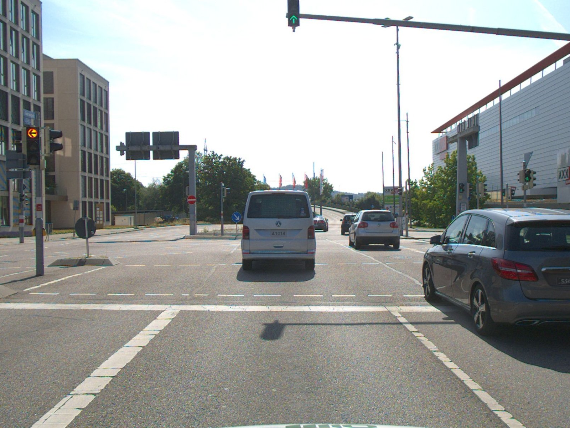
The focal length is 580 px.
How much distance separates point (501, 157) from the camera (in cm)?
4615

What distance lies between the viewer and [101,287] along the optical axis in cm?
1117

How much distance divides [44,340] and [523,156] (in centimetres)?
2485

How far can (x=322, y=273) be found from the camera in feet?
45.3

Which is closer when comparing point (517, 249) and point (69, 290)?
point (517, 249)

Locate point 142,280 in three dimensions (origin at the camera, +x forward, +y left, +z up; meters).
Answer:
(12.46, 3.05, -1.36)

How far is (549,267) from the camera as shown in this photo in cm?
618

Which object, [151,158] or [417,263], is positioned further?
[151,158]

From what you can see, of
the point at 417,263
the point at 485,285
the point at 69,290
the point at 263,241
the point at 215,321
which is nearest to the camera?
the point at 485,285

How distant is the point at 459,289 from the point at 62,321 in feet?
18.1

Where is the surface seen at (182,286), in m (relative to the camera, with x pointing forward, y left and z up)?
(11.64, 2.07, -1.39)

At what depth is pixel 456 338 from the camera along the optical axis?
22.7 ft

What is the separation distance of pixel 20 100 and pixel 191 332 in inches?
2589

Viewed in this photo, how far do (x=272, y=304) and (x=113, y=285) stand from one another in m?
3.89

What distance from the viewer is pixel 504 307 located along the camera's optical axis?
6529 millimetres

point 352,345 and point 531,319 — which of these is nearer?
point 531,319

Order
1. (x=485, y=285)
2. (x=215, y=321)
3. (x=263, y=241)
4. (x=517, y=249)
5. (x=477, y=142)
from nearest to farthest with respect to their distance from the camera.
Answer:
1. (x=517, y=249)
2. (x=485, y=285)
3. (x=215, y=321)
4. (x=263, y=241)
5. (x=477, y=142)

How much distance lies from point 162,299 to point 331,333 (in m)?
3.83

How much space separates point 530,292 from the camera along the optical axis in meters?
6.20

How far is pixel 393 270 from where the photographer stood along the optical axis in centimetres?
1434

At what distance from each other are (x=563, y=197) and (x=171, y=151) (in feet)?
105

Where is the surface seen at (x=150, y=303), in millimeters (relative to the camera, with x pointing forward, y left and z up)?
(9469, 2199, -1391)

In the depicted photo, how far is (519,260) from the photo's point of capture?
20.8 feet
